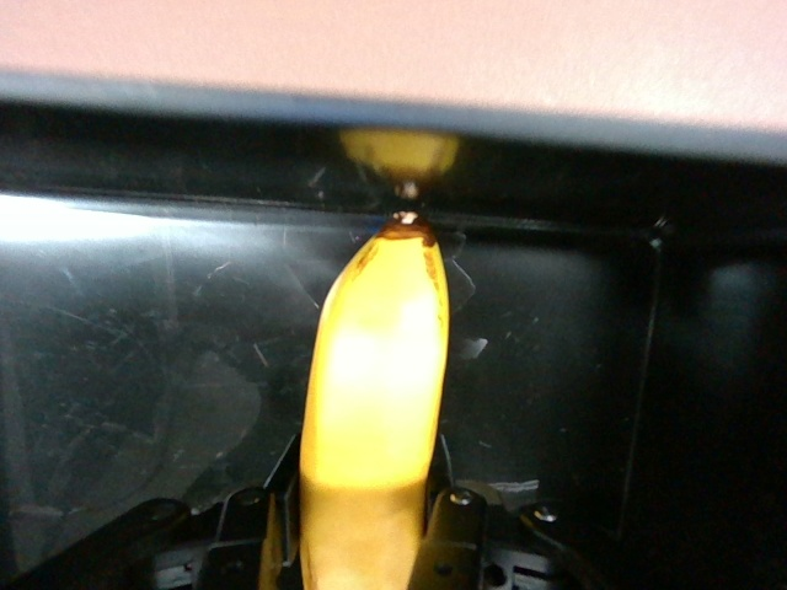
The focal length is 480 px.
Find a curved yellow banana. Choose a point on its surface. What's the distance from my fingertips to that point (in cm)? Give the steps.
Where the fingertips would meet: at (367, 480), depth ≈ 16.4 cm
Curved yellow banana: at (381, 349), depth ≈ 12.5 cm
Ahead = object depth − fingertip depth = 12.5 − 16.4 = -3.9 cm
Right of the fingertips ≈ 0.6 cm
Down from the fingertips ≈ -4.9 cm
Total distance = √(ahead² + right² + down²) = √((-3.9)² + 0.6² + (-4.9)²) = 6.3 cm
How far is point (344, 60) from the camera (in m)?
0.153
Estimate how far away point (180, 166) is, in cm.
12.6
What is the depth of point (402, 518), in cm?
12.6
